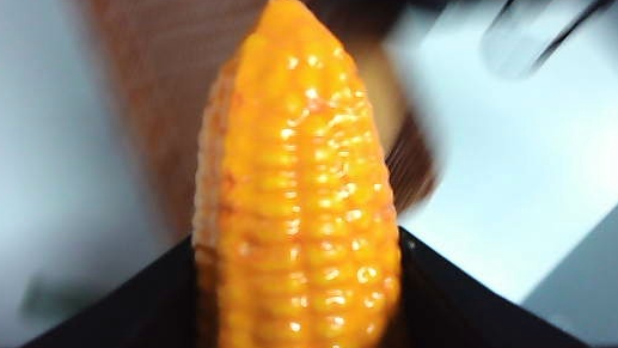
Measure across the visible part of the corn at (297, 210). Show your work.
Physical span ≈ 4.0 cm
Edge pixels: (196, 212), (393, 209)
Apparent span = √((393 − 196)² + (212 − 209)²) = 197 px
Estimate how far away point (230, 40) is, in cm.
38.6
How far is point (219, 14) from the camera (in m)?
0.39
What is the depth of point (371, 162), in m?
0.11
